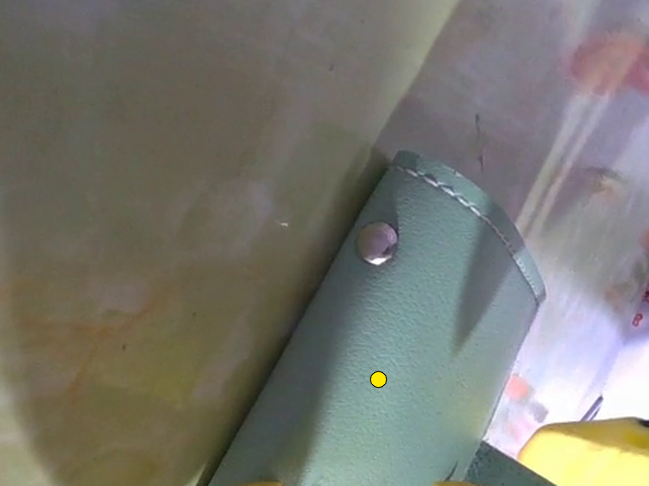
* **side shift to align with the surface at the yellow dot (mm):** 4 to the right
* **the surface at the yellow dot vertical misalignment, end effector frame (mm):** 13 up
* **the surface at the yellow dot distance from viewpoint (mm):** 96
